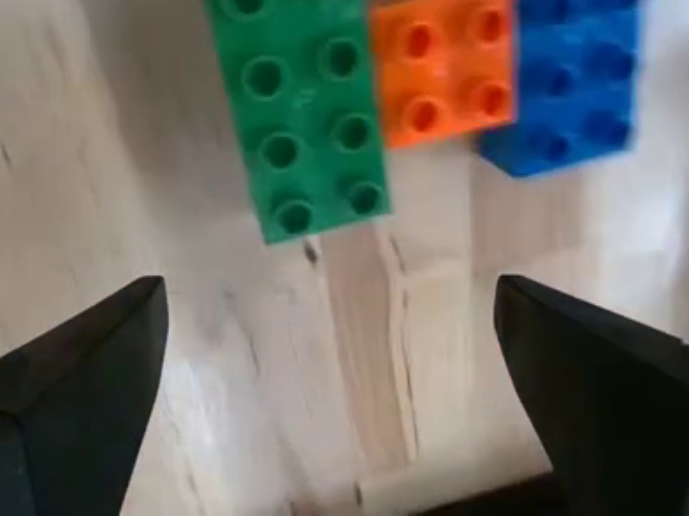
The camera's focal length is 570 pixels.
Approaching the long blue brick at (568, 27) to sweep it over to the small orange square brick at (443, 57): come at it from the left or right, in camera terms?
right

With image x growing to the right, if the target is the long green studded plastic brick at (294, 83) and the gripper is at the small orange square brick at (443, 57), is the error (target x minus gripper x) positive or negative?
negative

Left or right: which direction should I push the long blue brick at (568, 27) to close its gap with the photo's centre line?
left

